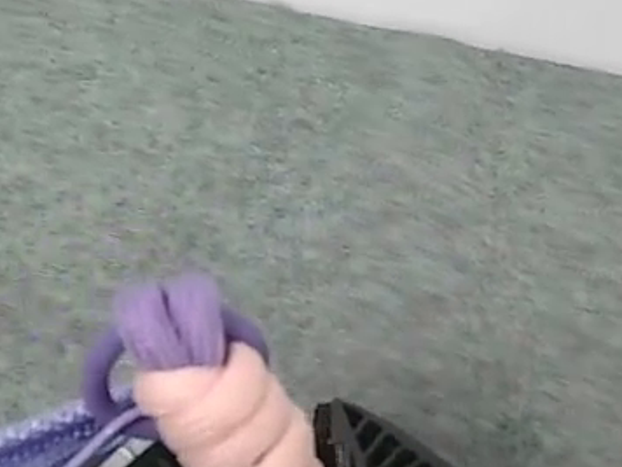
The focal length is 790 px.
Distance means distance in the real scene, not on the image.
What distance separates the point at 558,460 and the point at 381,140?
18.2 cm

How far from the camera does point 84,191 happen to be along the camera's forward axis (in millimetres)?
367

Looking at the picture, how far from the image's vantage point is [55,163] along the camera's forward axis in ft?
1.227

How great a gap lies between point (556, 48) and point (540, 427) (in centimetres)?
26.7

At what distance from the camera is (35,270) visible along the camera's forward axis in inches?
13.45

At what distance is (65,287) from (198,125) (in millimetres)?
108

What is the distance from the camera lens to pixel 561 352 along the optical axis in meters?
0.355

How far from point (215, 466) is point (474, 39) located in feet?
1.429

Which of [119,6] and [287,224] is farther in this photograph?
[119,6]

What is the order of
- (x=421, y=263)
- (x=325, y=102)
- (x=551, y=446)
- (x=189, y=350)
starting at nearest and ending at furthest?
(x=189, y=350) < (x=551, y=446) < (x=421, y=263) < (x=325, y=102)

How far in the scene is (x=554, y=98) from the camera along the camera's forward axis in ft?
1.475

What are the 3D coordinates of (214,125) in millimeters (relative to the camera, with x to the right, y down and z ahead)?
(-48, -54, 401)

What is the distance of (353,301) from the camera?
1.163 feet

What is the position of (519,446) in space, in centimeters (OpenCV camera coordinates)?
(8.8, 9.0, 32.6)

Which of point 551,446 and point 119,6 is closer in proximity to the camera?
point 551,446

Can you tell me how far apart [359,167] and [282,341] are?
0.107 m

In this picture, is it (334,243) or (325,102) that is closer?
(334,243)

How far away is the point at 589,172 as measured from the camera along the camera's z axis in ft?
1.384

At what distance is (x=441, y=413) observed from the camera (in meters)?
0.330

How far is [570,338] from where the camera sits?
360 millimetres

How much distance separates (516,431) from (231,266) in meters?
0.144

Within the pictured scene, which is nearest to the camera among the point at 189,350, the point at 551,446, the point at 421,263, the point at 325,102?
the point at 189,350

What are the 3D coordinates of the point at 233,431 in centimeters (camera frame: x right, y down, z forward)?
(-1.0, 2.5, 10.0)
